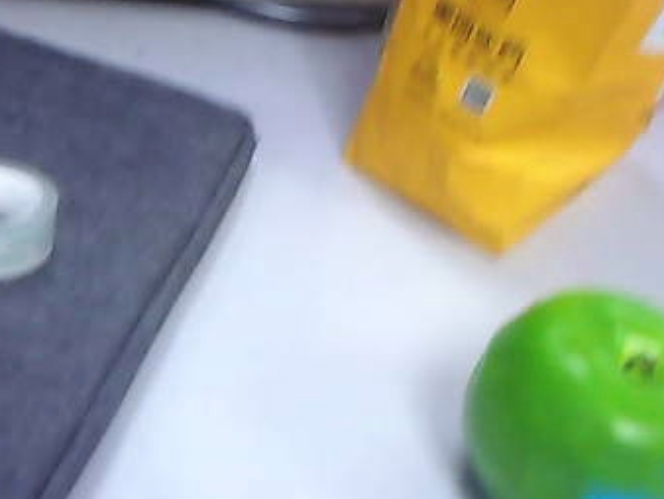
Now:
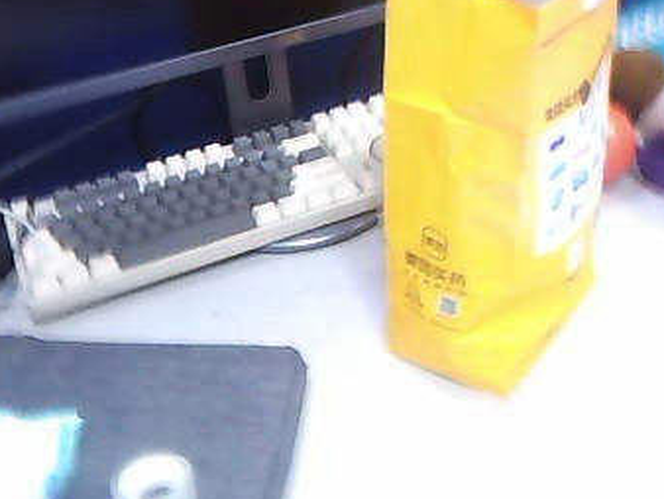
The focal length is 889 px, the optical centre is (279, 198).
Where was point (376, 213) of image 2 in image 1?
[386, 8]
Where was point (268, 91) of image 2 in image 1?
out of view
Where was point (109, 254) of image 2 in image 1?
out of view
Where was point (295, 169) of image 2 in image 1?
out of view
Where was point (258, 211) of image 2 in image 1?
out of view
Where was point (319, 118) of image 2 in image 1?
out of view
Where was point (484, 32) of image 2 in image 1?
out of view
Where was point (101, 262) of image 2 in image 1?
out of view
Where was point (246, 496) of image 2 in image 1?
[130, 268]
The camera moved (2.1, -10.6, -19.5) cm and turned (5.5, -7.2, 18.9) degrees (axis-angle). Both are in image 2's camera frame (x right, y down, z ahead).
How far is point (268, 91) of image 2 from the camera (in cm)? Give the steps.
In image 1: out of view, so can't triangulate
Depth by eye ≈ 84.5 cm
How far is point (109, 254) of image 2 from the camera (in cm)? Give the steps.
In image 1: out of view, so can't triangulate
Depth by eye ≈ 72.8 cm
